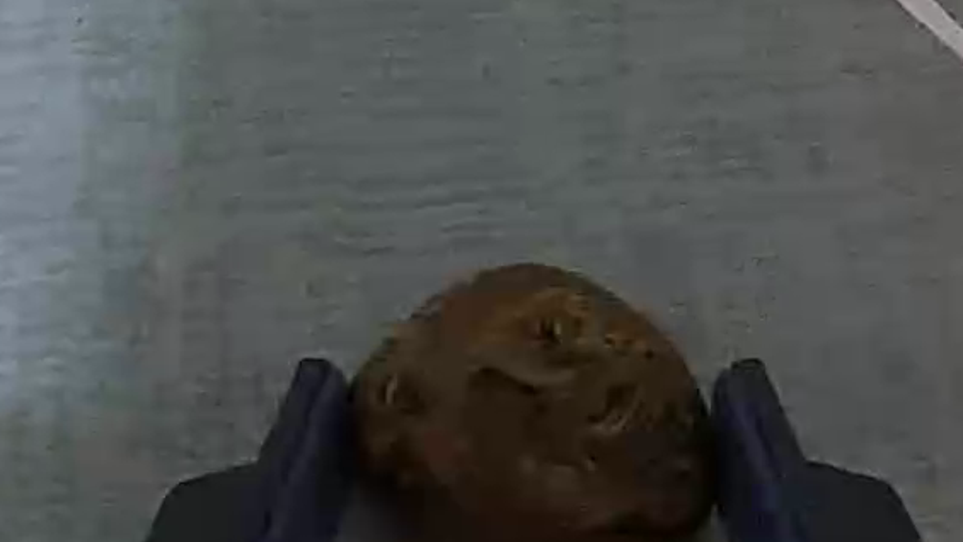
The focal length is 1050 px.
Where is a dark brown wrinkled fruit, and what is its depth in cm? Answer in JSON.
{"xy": [537, 438], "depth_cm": 10.8}
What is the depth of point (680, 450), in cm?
11.3
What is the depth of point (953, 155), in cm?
16.3
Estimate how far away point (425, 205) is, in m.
0.149
